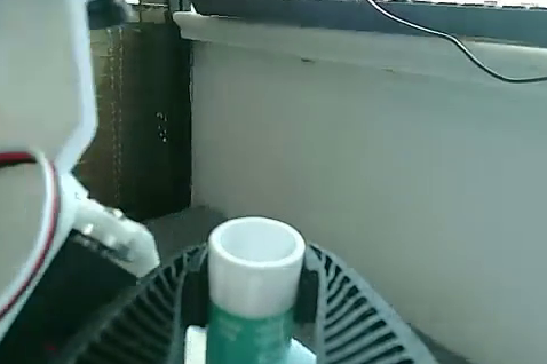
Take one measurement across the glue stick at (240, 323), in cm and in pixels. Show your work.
Physical size ~ 1.9 cm
Edges: (208, 323), (291, 325)
Size in pixels = sqrt((291 - 208)**2 + (325 - 323)**2) = 83 px
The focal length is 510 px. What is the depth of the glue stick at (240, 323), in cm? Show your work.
Depth = focal length * physical size / size in pixels = 510 * 1.9 / 83 = 11.7 cm
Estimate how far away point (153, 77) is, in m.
0.625
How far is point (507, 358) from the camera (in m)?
0.420
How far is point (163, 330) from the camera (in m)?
0.096
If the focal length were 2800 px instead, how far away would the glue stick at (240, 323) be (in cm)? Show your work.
Depth = focal length * physical size / size in pixels = 2800 * 1.9 / 83 = 64.1 cm
